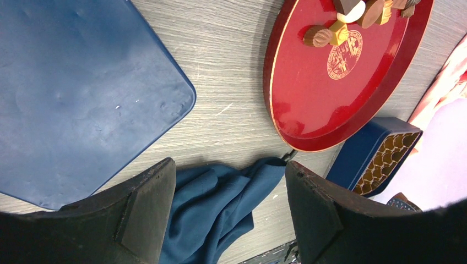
Q1. Which side border of the image, right or left, has more space between it and the red tray at pixel (326, 94)?
A1. left

Q2. If we cropped this photo down to only its left half, would the gold emblem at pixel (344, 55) still be in it?
A2. no

